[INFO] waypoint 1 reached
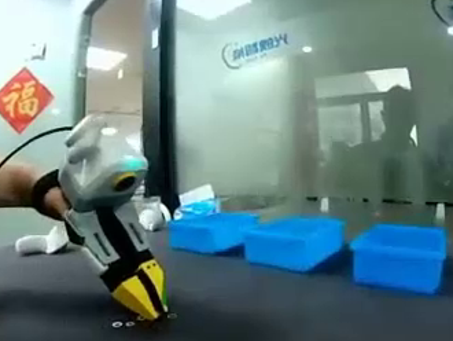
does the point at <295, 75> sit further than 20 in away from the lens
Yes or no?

Yes

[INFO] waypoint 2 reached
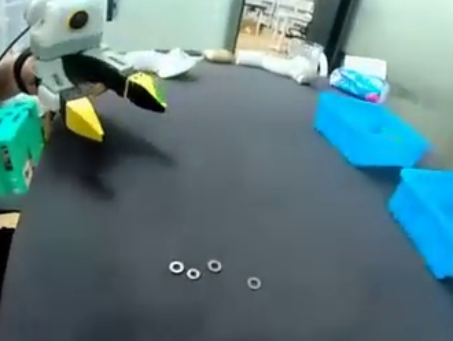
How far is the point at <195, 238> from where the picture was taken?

Depth: 8.5 in.

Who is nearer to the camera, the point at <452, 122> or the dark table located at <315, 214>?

It looks like the dark table located at <315, 214> is nearer.

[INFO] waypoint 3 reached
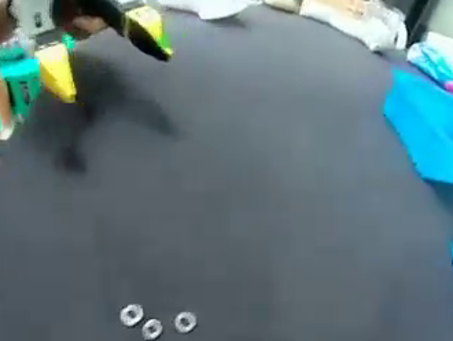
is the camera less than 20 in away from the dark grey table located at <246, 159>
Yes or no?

Yes

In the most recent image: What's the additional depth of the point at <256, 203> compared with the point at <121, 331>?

Looks like 2.5 in.

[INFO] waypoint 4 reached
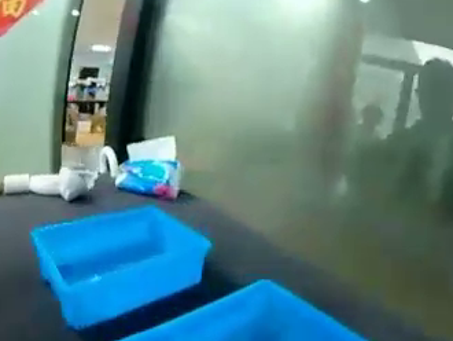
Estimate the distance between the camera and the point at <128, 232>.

Looks like 13.2 in.

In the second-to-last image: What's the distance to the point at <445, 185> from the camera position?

9.7 in from the camera.

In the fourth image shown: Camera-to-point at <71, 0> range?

Around 49.9 in.

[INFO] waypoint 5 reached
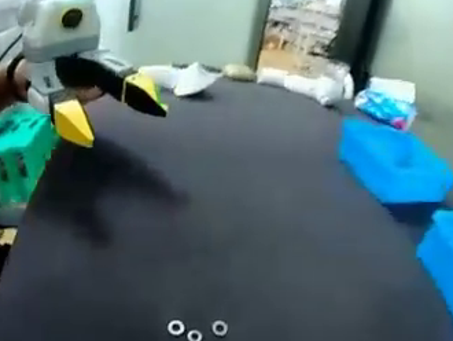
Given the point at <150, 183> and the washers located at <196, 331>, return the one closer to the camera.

That would be the washers located at <196, 331>.

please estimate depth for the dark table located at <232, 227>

About 9.3 in.

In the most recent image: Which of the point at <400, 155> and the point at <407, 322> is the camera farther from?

The point at <400, 155> is the more distant one.

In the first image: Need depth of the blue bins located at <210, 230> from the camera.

Roughly 19.3 in.

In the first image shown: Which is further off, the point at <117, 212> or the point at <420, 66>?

The point at <420, 66>.

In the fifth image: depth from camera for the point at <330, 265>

Approximately 8.6 in.

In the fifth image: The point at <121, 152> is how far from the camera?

12.0 in, roughly.

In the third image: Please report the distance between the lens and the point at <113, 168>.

Around 7.2 in.

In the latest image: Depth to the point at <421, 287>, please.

8.4 in or so.

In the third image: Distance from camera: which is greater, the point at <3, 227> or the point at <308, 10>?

Farther: the point at <308, 10>

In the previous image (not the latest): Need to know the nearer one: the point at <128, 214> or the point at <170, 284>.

Should be the point at <170, 284>.

